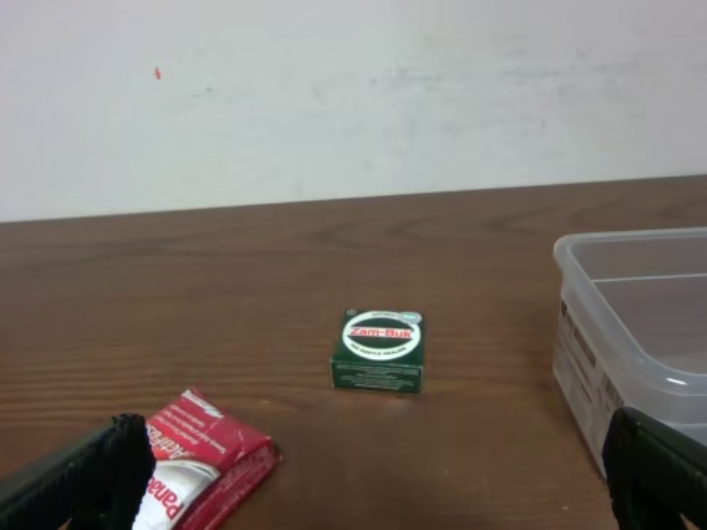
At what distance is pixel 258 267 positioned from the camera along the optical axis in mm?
489

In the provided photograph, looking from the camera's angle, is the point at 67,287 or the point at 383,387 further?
the point at 67,287

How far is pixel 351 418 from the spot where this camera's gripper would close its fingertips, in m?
0.228

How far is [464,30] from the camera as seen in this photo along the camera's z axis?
0.519 meters

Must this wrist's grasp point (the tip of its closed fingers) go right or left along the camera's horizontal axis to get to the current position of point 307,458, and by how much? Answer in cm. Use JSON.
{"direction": "left", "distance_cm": 3.0}

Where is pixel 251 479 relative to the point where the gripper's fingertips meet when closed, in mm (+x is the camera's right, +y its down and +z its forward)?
(-58, 85, 169)

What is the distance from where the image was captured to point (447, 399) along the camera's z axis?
320 millimetres

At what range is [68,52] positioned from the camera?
1.717 ft

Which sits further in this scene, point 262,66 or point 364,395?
point 262,66

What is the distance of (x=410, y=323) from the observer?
1.139 feet

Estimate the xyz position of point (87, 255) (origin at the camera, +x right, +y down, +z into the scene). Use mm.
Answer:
(-295, -11, 536)

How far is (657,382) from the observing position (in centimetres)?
20.5

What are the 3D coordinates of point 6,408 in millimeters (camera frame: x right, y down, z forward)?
(-247, 102, 343)

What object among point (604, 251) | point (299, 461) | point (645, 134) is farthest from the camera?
point (645, 134)

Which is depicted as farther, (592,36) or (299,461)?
(592,36)

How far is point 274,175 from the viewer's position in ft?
1.976

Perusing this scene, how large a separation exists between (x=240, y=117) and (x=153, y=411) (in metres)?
0.359

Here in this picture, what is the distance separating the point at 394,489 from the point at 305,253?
0.286 meters

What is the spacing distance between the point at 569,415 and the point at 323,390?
16.2 cm

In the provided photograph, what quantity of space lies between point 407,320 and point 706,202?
43.3cm

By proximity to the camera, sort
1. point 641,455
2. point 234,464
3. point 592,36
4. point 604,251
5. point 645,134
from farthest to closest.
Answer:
1. point 645,134
2. point 592,36
3. point 604,251
4. point 234,464
5. point 641,455

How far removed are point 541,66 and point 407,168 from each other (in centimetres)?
19.1

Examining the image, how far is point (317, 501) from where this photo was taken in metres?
0.264

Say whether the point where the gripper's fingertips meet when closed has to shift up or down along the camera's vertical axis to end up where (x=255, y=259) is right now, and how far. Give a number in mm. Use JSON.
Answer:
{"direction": "up", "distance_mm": 39}

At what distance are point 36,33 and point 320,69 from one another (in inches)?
11.90

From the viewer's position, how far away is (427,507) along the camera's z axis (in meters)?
0.257

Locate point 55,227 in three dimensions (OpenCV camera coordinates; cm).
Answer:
(-37.3, -4.7, 60.4)
